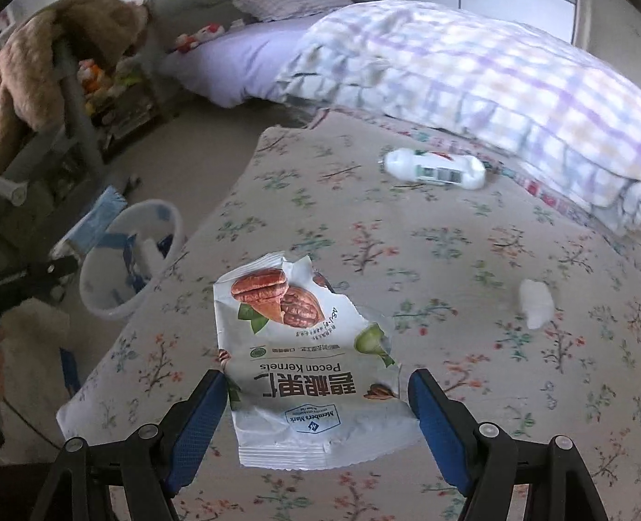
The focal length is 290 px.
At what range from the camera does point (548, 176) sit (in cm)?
24.9

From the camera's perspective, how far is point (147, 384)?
202 millimetres

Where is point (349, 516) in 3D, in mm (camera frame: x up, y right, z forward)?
(-167, 20, 132)

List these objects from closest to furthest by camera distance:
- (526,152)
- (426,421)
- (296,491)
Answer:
(426,421), (296,491), (526,152)

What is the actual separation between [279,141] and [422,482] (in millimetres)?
403

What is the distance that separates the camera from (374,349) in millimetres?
109

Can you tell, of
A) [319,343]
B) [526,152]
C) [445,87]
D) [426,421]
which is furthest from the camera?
[445,87]

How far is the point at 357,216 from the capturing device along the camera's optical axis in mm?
279

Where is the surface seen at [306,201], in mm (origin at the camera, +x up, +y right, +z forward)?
(63, -15, 301)

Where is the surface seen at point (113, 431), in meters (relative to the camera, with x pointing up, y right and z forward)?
(-0.148, -0.192, 0.175)

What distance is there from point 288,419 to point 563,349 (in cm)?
23.8

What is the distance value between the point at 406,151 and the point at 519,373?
238 mm

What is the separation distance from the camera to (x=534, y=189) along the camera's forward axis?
27.9cm

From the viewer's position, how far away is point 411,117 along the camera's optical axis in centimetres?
35.0

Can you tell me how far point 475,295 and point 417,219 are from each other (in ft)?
0.308

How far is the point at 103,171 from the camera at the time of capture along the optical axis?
0.845 meters

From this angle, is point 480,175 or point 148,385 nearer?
point 148,385

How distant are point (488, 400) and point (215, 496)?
216 millimetres

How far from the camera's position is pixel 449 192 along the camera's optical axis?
0.288 m

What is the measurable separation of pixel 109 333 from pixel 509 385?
2.779 feet

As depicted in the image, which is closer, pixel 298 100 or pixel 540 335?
pixel 540 335

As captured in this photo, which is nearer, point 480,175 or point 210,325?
point 210,325

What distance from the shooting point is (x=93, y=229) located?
0.241m
